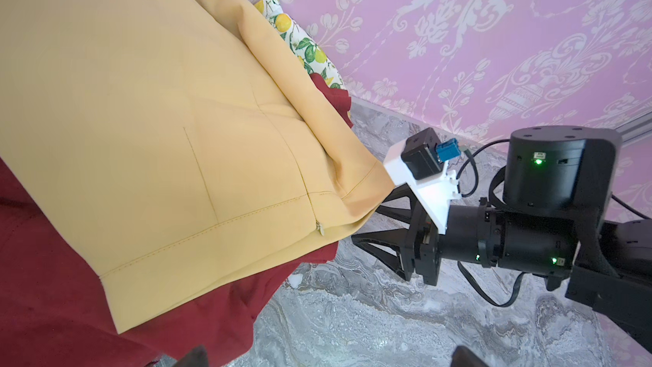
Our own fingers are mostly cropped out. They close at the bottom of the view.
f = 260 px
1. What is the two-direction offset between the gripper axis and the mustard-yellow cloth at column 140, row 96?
146 millimeters left and 72 millimeters up, roughly.
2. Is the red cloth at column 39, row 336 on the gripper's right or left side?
Confirmed: left.
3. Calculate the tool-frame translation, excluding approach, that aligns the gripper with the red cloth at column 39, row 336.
You'd move 187 millimeters left and 56 millimeters down.
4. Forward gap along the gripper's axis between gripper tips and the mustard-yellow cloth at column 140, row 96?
Close to 161 millimeters.
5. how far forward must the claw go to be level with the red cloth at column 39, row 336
That'd be 58 millimeters.
